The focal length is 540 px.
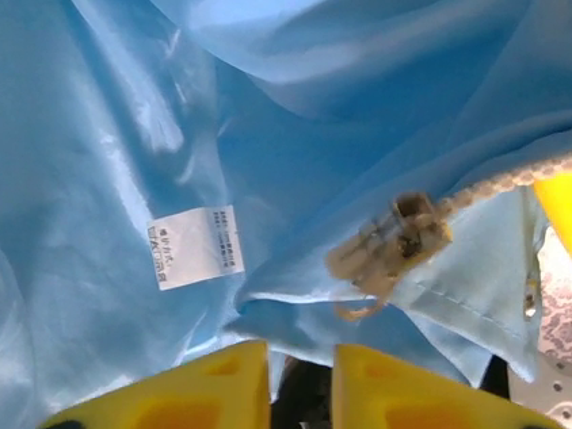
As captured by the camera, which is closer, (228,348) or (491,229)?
(228,348)

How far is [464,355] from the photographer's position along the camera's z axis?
5.17 inches

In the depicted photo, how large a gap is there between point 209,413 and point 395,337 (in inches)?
3.18

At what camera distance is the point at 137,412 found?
0.072m

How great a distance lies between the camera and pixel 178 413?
76mm

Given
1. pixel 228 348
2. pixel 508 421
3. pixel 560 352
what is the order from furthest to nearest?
pixel 560 352 → pixel 228 348 → pixel 508 421

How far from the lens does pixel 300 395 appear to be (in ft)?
1.394

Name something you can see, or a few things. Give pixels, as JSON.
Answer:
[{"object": "zipper slider", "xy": [395, 245]}, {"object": "white care label", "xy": [195, 246]}]

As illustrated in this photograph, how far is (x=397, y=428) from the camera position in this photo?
7.5cm

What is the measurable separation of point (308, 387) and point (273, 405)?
5.1 cm

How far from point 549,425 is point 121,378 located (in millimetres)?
221

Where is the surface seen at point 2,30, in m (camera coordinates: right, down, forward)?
(-0.111, -0.072, 0.205)

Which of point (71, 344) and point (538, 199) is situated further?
point (71, 344)

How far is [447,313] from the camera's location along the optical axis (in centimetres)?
12.0

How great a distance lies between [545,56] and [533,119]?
14 millimetres

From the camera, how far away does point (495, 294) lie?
4.83 inches

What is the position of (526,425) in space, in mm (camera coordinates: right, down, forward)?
(29, 26, 66)

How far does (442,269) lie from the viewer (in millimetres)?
117
